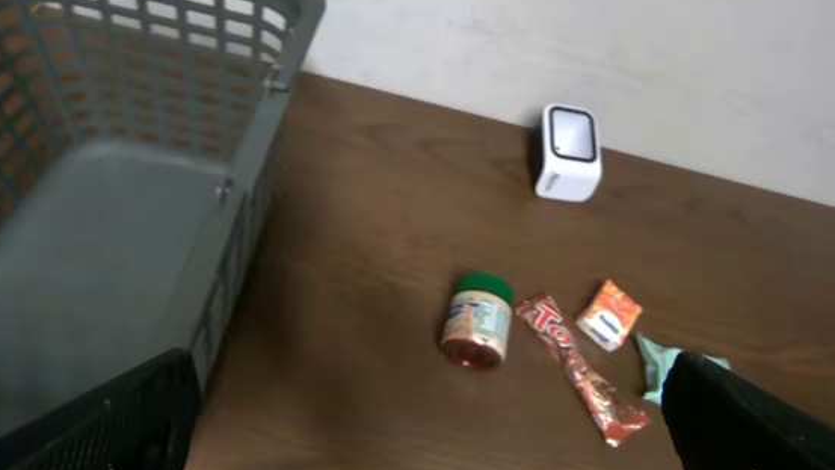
### Distance of the jar from the gripper fingertips?
a) 40.9 centimetres b) 18.8 centimetres
a

### How far into the scene is the green round lid, counting from the camera?
a) 52.4 centimetres b) 31.2 centimetres c) 88.0 centimetres
a

### What's the left-right separation from the fingertips to the green round lid?
a) left: 6.2 centimetres b) right: 6.2 centimetres
b

